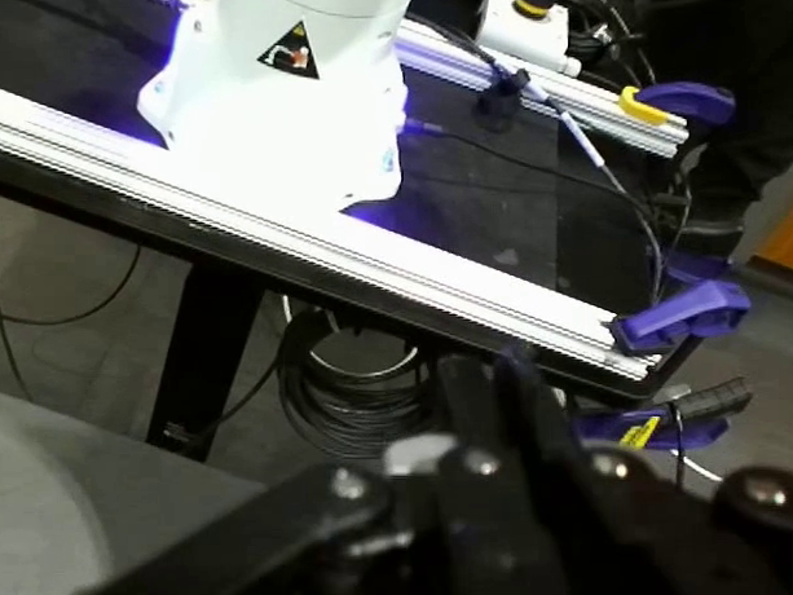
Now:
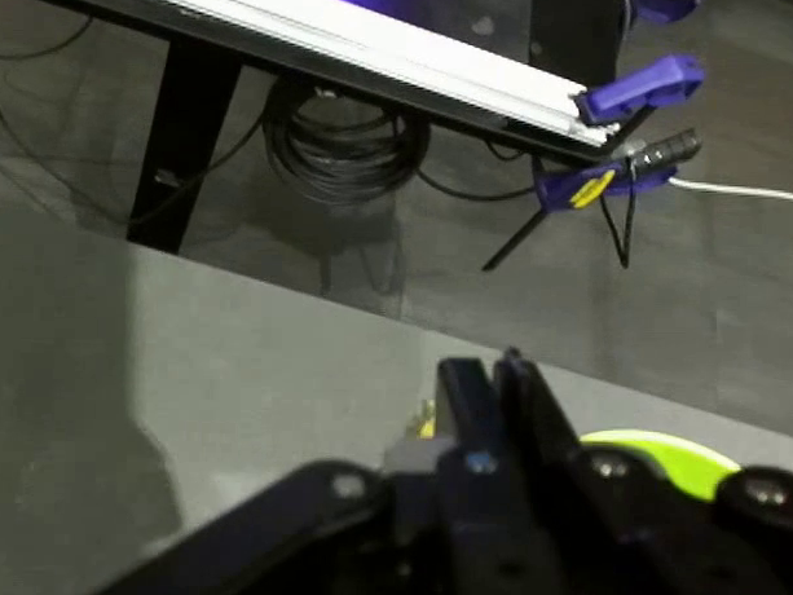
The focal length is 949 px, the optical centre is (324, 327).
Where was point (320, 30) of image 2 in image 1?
[336, 247]
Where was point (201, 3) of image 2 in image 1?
[211, 216]
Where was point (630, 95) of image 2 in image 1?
[670, 321]
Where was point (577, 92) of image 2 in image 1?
[611, 319]
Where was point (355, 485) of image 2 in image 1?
on the gripper
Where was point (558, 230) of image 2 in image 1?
hidden
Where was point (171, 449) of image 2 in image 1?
out of view
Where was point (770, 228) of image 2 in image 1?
out of view
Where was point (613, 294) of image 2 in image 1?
out of view
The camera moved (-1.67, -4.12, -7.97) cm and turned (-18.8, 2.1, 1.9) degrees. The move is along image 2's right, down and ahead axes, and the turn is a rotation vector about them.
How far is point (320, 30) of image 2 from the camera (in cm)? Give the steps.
Match in image 1: (336, 247)
Lens distortion: small
Corrected for the turn = (336, 247) rotated by (18.8, -2.1, -1.9) degrees = (292, -88)
Disparity in y = -88 − 30 = -118 px
Pixels from centre = -88 − 327 = -415 px
Depth = (focal length × move down − pixels from centre × move ahead) ÷ disparity = (949 × (-4.12) − (-415) × (-7.97)) ÷ (-118) = (-3909.88 − 3307.55) ÷ (-118) = -7217.43 ÷ (-118) = 61.2 cm
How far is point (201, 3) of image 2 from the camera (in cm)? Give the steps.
Match in image 1: (211, 216)
Lens distortion: small
Corrected for the turn = (211, 216) rotated by (18.8, -2.1, -1.9) degrees = (153, -122)
Disparity in y = -122 − 3 = -125 px
Pixels from centre = -122 − 327 = -449 px
Depth = (focal length × move down − pixels from centre × move ahead) ÷ disparity = (949 × (-4.12) − (-449) × (-7.97)) ÷ (-125) = (-3909.88 − 3578.53) ÷ (-125) = -7488.41 ÷ (-125) = 59.9 cm
